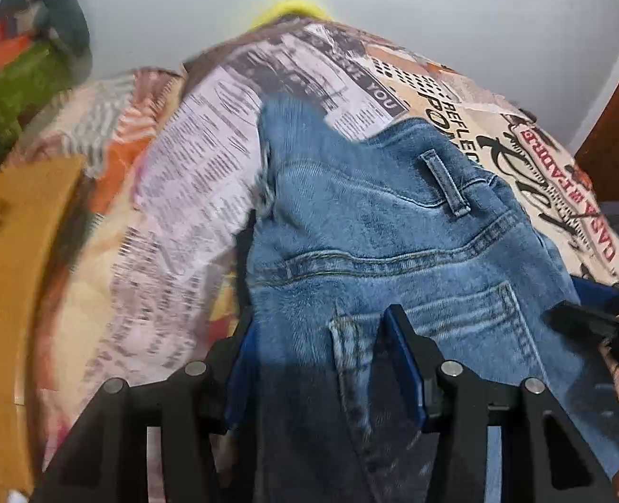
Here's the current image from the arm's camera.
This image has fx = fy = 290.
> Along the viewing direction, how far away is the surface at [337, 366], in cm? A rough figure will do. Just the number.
10
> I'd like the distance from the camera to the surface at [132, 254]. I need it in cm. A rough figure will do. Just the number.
22
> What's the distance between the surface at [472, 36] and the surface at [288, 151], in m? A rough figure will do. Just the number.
1.40
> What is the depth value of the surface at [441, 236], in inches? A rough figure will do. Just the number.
6
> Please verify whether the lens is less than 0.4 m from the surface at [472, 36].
no
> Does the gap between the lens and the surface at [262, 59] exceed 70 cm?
no
